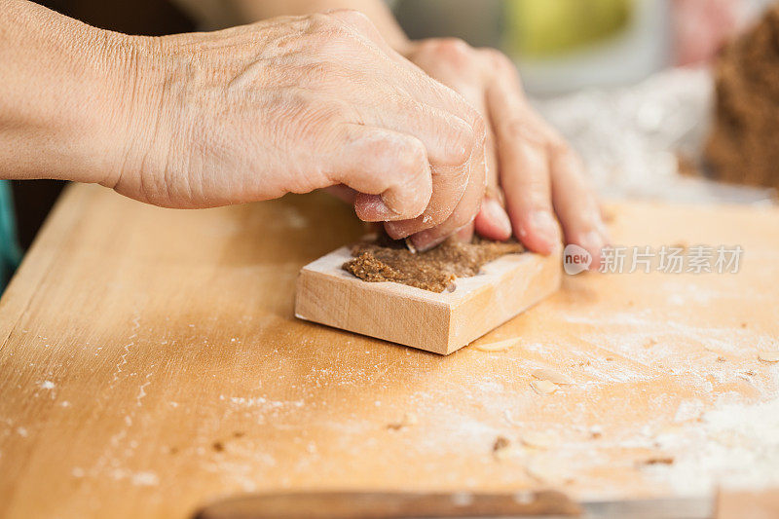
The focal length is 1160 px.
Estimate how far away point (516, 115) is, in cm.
47.2
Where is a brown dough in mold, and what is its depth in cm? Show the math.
Pixel: (425, 263)
Edges: (343, 267), (524, 249)
Apparent size = sqrt((524 - 343)^2 + (267 - 249)^2) = 182 px
Physical size: about 6.3 cm
Distance from the camera = focal length * physical size / apparent size = 1160 * 6.3 / 182 = 40.2 cm
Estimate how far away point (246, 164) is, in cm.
35.2
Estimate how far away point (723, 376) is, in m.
0.371
